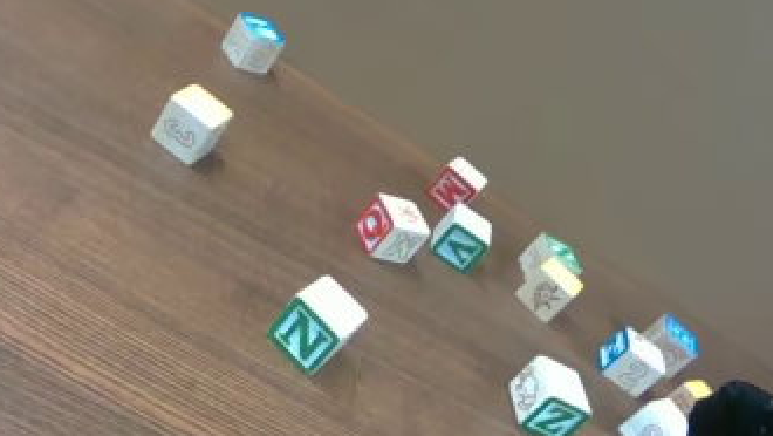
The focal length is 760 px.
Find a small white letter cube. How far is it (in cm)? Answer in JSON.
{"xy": [193, 118], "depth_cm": 42.1}
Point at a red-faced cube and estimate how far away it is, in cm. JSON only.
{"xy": [392, 223], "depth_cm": 45.7}
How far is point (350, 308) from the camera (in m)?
0.363
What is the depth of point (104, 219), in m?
0.358
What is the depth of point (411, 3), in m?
0.592
